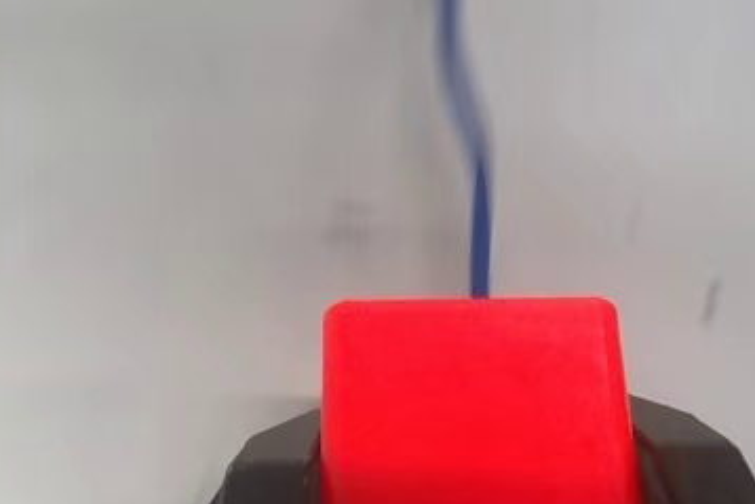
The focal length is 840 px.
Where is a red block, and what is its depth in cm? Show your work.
Position in the image: (479, 458)
Edges: (324, 478), (636, 473)
Size in the image = sqrt((636 - 324)**2 + (478 - 473)**2) = 312 px
True size ~ 2.9 cm
Depth = focal length * true size / size in the image = 840 * 2.9 / 312 = 7.8 cm
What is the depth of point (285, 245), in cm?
12.0
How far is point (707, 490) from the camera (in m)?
0.071
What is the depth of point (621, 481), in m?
0.075
